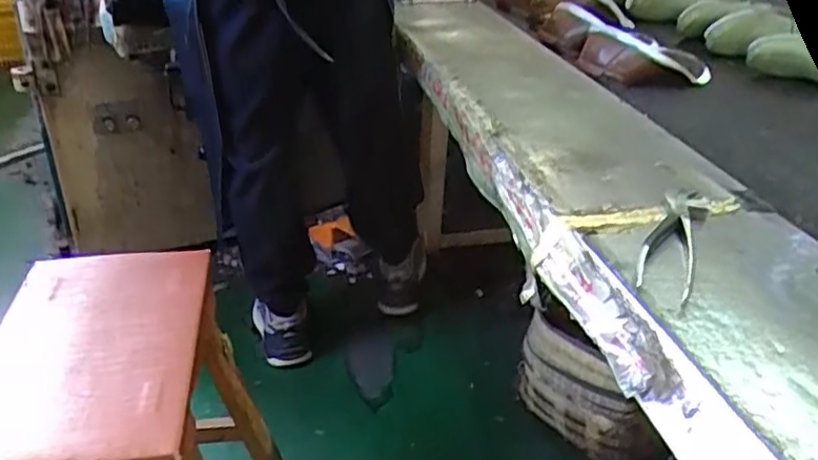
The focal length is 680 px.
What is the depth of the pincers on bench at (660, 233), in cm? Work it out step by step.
Edges: (703, 198), (679, 310)
Actual size ≈ 10.8 cm
Size in pixels = √((703 - 679)² + (310 - 198)²) = 115 px
Depth = focal length × actual size / size in pixels = 680 × 10.8 / 115 = 63.9 cm
